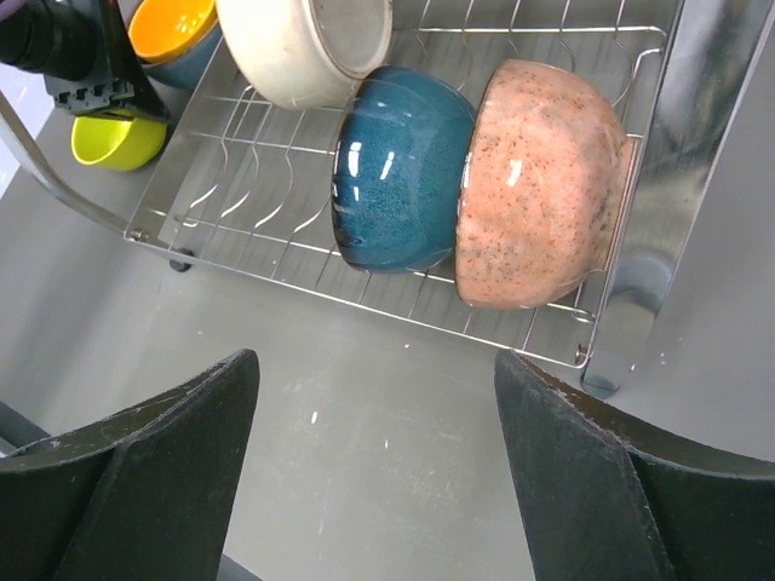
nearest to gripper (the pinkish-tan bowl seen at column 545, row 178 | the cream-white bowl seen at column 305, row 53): pinkish-tan bowl
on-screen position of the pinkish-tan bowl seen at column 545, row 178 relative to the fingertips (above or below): above
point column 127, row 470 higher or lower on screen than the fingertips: lower
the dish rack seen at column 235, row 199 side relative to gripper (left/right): left
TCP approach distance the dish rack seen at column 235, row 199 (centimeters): 29
